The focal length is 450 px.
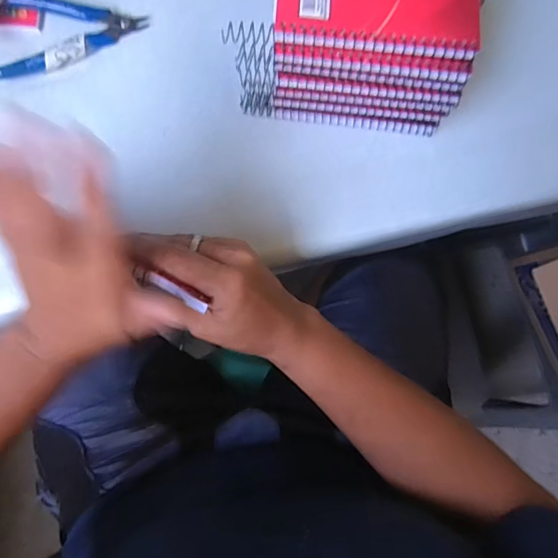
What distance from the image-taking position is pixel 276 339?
0.300m

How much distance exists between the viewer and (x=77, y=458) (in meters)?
0.443

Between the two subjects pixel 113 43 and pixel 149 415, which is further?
pixel 149 415

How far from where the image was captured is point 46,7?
1.114ft

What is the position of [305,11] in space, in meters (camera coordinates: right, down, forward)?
(0.016, -0.171, 0.272)

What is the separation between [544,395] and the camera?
2.821ft

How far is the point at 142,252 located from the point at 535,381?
84.3 cm

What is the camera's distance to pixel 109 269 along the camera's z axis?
219mm

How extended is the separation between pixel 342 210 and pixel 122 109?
0.194 m

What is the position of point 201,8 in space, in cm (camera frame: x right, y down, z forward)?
(-6.5, -22.7, 35.3)

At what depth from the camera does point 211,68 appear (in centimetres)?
35.0

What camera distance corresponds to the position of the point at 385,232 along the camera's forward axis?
0.357 m

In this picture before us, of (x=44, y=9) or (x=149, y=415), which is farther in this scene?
(x=149, y=415)

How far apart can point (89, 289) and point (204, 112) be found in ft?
0.638

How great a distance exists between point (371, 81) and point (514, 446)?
1.183 metres

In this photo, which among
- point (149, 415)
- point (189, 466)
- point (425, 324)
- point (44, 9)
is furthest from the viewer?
point (425, 324)

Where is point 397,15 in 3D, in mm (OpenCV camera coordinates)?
(75, -168, 277)

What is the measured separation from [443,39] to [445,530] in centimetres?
30.9

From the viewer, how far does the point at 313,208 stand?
0.348 metres

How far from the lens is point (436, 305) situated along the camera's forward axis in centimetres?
55.9

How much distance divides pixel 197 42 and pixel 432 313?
38.9 centimetres

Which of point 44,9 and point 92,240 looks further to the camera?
point 44,9

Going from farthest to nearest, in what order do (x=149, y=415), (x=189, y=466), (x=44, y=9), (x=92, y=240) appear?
1. (x=149, y=415)
2. (x=189, y=466)
3. (x=44, y=9)
4. (x=92, y=240)
